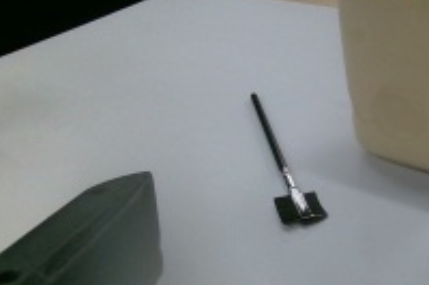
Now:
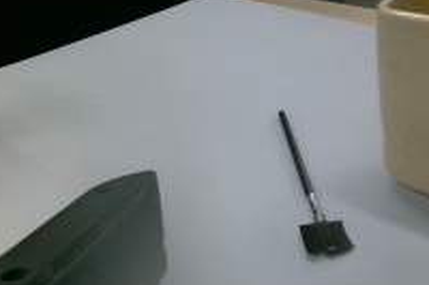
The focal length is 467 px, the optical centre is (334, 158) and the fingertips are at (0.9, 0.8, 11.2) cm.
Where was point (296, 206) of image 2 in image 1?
[270, 181]
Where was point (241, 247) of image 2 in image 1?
[217, 223]
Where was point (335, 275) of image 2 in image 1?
[311, 243]
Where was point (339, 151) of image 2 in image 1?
[310, 127]
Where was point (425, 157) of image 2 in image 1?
[392, 124]
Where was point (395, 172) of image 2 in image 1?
[365, 142]
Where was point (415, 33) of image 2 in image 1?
[374, 0]
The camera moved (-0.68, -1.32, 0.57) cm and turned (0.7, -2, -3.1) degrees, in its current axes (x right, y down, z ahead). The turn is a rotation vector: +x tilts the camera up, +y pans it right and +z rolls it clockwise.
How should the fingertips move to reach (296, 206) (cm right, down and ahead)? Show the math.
In image 1: (270, 181)
Lens distortion: small
Without the rotation = (270, 181) rotated by (-0.7, 2, 3.1) degrees = (285, 184)
Parallax in y = 184 - 206 = -22 px
Pixels from centre = 184 - 158 = 26 px
Depth = (focal length · move down - pixels from centre · move ahead) / parallax = (467 · (-1.32) - 26 · 0.57) / (-22) = (-616.44 - 14.82) / (-22) = -631.26 / (-22) = 28.7 cm
Right of the camera = (x - centre x) · depth / focal length = (296 - 334) · 28.7 / 467 = -2.3 cm
Down from the camera = (y - centre y) · depth / focal length = (206 - 158) · 28.7 / 467 = 2.9 cm
Offset = (right, down, depth) - fingertips = (-2.3, 2.9, 28.7) - (0.9, 0.8, 11.2) = (-3.2, 2.1, 17.5) cm
Between the fingers? no
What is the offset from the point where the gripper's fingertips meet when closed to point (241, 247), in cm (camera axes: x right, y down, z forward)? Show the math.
In image 1: (217, 223)
Lens distortion: small
Without the rotation = (217, 223) rotated by (-0.7, 2, 3.1) degrees = (231, 222)
Parallax in y = 222 - 247 = -25 px
Pixels from centre = 222 - 158 = 64 px
Depth = (focal length · move down - pixels from centre · move ahead) / parallax = (467 · (-1.32) - 64 · 0.57) / (-25) = (-616.44 - 36.48) / (-25) = -652.92 / (-25) = 26.1 cm
Right of the camera = (x - centre x) · depth / focal length = (241 - 334) · 26.1 / 467 = -5.2 cm
Down from the camera = (y - centre y) · depth / focal length = (247 - 158) · 26.1 / 467 = 5.0 cm
Offset = (right, down, depth) - fingertips = (-5.2, 5.0, 26.1) - (0.9, 0.8, 11.2) = (-6.1, 4.2, 14.9) cm
Between the fingers? no
